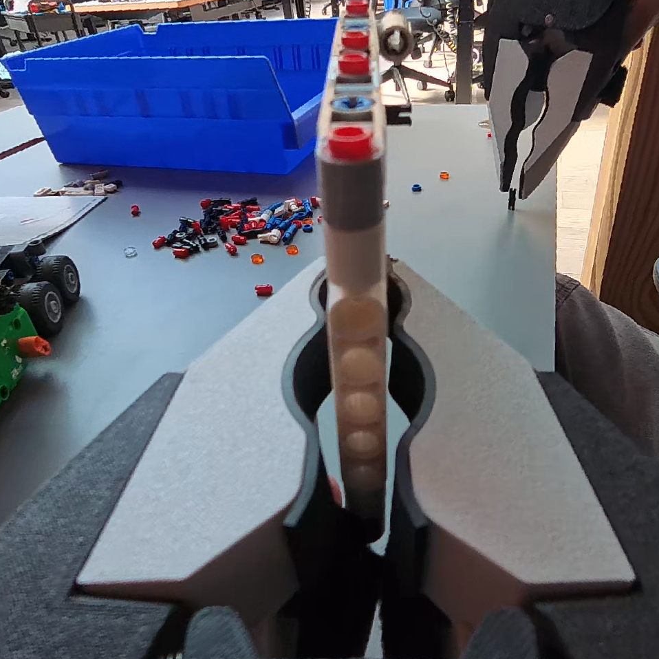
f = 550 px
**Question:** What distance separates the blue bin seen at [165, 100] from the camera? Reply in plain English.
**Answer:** Depth: 50.0 cm.

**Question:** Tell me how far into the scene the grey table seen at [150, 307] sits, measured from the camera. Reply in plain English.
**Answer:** The camera is 34.9 cm from the grey table seen at [150, 307].

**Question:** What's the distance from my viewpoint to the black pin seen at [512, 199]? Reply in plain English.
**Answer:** 40.4 cm.

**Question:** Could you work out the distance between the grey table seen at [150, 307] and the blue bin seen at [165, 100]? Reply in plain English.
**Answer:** They're about 24.5 cm apart.

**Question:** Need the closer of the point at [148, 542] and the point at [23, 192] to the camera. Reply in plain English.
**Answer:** Should be the point at [148, 542].

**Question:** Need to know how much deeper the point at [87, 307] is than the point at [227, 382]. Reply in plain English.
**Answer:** Just about 26.0 cm.

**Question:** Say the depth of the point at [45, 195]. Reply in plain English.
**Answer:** Estimated at 52.1 cm.

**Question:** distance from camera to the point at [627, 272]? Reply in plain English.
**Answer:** It's about 84.5 cm away.

